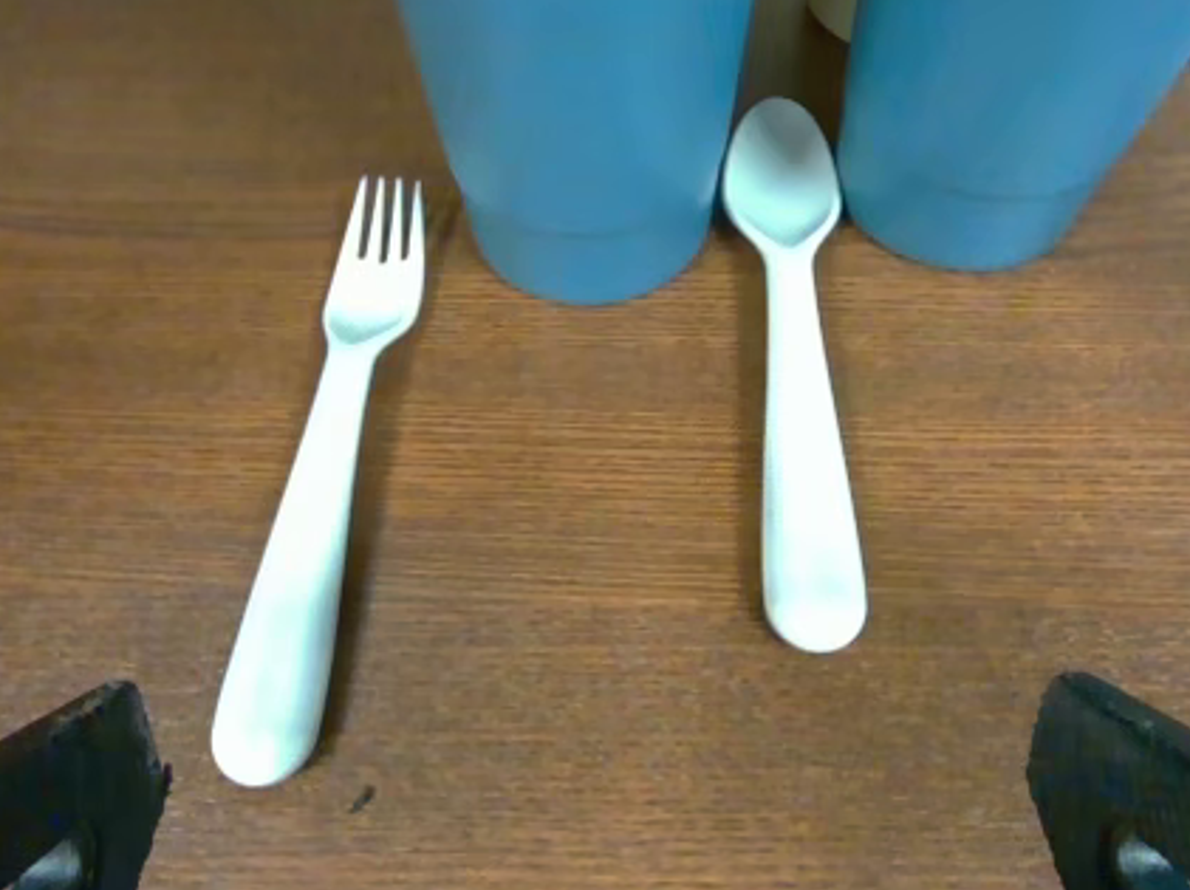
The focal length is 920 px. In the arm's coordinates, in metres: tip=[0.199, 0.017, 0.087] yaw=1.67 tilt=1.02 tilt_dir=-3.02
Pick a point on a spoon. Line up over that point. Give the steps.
Spoon: pixel (781, 187)
Where the gripper would land: (618, 848)
Gap right in the image: about 0.047 m
Gap up in the image: about 0.168 m
Image right, in the arm's axes = (cos(yaw), sin(yaw)) = (cos(1.67), sin(1.67)) = (-0.099, 0.995)
Image up, in the arm's axes = (-sin(yaw), cos(yaw)) = (-0.995, -0.099)
Move = gap right * image right + gap up * image up = 0.047 * (-0.099, 0.995) + 0.168 * (-0.995, -0.099) = (-0.172, 0.030) m
Target = tip + move = (0.199, 0.017) + (-0.172, 0.030) = (0.027, 0.047) m
Distance to move = sqrt((-0.172)^2 + 0.030^2) = 0.175 m
Already lined up (within 0.02 m)? 0.175 >= 0.02, so no
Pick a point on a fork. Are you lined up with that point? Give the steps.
Fork: pixel (278, 671)
Where the gripper would land: (618, 848)
Gap right in the image: about -0.070 m
Gap up in the image: about 0.033 m
Image right, in the arm's axes = (cos(yaw), sin(yaw)) = (cos(1.67), sin(1.67)) = (-0.099, 0.995)
Image up, in the arm's axes = (-sin(yaw), cos(yaw)) = (-0.995, -0.099)
Move = gap right * image right + gap up * image up = -0.070 * (-0.099, 0.995) + 0.033 * (-0.995, -0.099) = (-0.026, -0.073) m
Target = tip + move = (0.199, 0.017) + (-0.026, -0.073) = (0.173, -0.056) m
Distance to move = sqrt((-0.026)^2 + (-0.073)^2) = 0.077 m
Lined up (within 0.02 m)? 0.077 >= 0.02, so no
